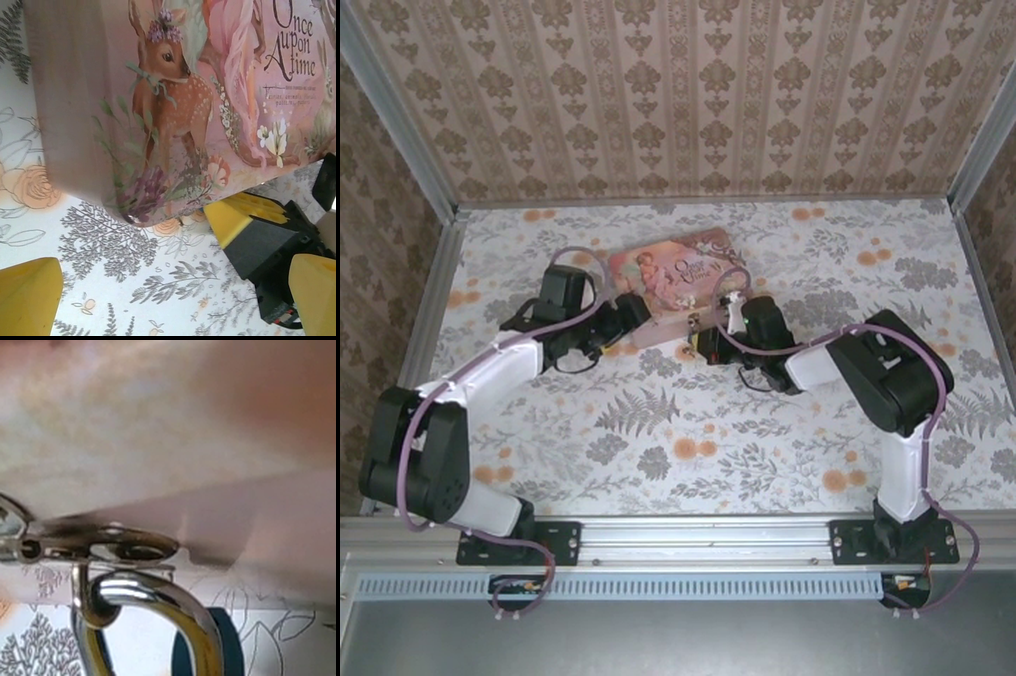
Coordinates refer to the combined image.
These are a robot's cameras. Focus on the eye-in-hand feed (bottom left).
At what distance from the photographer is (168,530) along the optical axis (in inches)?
2.67

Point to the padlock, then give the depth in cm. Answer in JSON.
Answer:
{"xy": [210, 670], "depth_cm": 8.1}

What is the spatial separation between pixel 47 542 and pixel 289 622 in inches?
2.49

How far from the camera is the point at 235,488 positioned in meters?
0.054

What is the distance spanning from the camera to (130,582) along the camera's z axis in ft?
0.246

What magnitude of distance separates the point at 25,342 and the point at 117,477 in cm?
1.6

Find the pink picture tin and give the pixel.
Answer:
(242,359)

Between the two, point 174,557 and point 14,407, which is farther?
point 174,557

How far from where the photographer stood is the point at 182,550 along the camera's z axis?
76mm

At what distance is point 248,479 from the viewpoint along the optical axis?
5.2cm

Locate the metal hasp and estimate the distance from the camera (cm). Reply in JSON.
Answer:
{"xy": [102, 547], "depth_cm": 7.1}

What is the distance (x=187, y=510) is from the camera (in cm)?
6.0

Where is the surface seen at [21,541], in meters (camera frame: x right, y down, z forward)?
(-0.017, 0.004, 0.068)

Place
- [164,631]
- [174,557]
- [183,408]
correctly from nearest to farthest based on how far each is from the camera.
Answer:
[183,408] → [174,557] → [164,631]

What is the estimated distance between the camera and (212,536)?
0.224 ft

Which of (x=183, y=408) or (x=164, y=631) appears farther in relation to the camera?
(x=164, y=631)

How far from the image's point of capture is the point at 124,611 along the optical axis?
0.496 feet

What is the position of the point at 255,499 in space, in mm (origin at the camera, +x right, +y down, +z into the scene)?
(9, -1, 56)

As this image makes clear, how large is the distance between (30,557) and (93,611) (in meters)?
0.014

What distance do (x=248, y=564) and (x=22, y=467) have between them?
37mm

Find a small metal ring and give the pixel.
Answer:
[167, 595]
